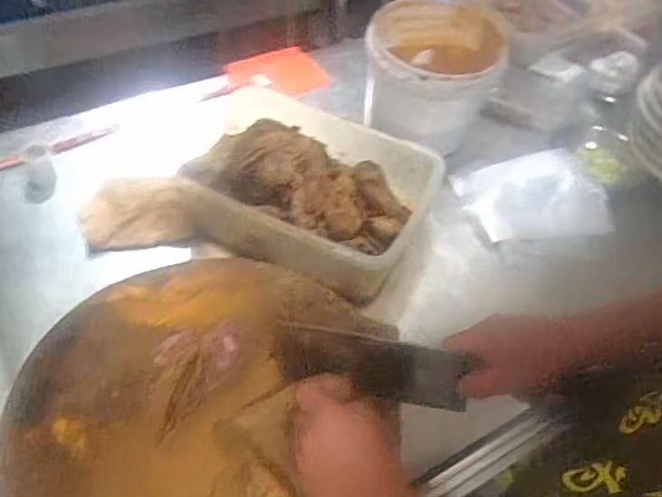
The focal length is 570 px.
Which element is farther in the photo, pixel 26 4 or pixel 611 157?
pixel 26 4

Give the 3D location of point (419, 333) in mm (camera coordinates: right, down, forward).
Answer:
(119, 114, 756)

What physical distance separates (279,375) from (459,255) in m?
0.355

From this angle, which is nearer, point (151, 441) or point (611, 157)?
point (151, 441)

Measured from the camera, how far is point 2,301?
2.409ft

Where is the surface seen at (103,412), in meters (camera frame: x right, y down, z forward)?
(-0.232, 0.167, 0.574)

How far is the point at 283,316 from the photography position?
66.8 cm

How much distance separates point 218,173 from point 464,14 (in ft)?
1.741

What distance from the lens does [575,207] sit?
35.17 inches

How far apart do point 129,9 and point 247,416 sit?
4.081ft

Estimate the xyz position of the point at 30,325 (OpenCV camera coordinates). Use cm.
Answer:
(-39.3, 10.1, 73.6)

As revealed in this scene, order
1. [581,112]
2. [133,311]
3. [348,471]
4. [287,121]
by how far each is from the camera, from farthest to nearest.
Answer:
[581,112]
[287,121]
[133,311]
[348,471]

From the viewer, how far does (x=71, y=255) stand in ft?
2.525

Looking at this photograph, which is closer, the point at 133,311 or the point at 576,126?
the point at 133,311

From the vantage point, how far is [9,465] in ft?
1.701

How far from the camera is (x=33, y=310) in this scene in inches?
29.35

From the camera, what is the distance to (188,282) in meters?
0.690

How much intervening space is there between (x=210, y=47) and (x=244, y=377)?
1622 millimetres

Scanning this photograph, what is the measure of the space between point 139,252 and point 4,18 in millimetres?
914

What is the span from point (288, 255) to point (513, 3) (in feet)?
2.517

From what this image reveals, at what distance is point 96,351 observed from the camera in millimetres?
617

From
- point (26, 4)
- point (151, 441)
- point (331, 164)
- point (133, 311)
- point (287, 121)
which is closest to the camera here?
point (151, 441)

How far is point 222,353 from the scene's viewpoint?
619 millimetres
